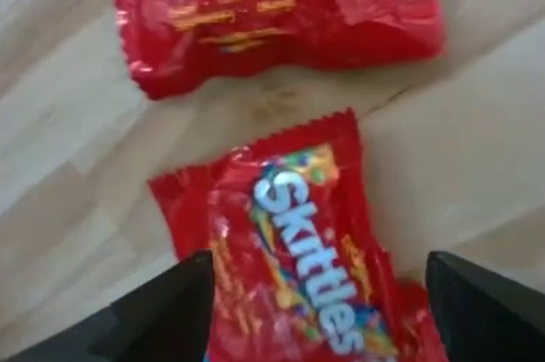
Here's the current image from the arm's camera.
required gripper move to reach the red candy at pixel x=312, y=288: 0.1 in left, 0.5 in down, 0.4 in forward
